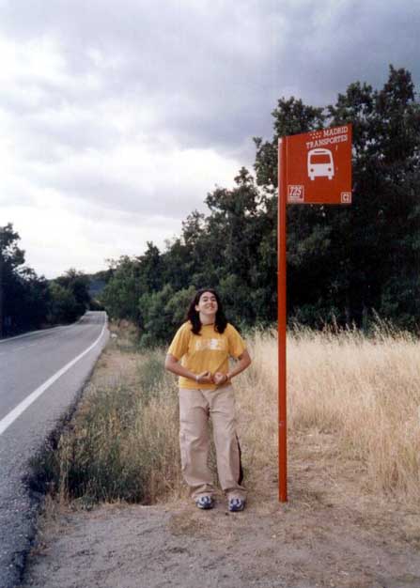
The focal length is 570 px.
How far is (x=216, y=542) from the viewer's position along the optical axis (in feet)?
11.6

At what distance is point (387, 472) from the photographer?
4.59 m

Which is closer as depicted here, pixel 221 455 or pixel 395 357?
pixel 221 455

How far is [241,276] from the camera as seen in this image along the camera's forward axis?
78.7 ft

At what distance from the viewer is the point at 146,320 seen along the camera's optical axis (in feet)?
87.3

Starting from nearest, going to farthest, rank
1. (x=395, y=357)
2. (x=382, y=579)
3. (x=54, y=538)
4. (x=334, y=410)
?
(x=382, y=579) < (x=54, y=538) < (x=334, y=410) < (x=395, y=357)

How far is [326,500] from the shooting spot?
4410 millimetres

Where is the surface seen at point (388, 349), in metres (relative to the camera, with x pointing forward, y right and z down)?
(8.62, 2.71, 0.85)

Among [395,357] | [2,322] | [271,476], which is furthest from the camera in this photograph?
[2,322]

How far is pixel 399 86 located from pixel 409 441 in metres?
21.7

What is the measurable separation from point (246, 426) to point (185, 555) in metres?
3.44

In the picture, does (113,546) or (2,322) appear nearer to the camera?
(113,546)

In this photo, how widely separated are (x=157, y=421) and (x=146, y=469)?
1055 millimetres

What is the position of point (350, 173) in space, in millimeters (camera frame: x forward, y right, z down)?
(4289, 1057, -912)

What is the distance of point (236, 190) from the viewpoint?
24516mm

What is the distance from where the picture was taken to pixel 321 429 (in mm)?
6562

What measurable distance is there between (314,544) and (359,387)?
379 cm

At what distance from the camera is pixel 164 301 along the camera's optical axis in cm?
2464

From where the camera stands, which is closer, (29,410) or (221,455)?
(221,455)

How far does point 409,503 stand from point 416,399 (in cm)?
242

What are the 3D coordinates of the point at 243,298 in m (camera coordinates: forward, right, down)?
(23.42, 1.39, 0.17)

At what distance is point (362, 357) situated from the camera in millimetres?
8516

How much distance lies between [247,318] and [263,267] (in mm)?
2450
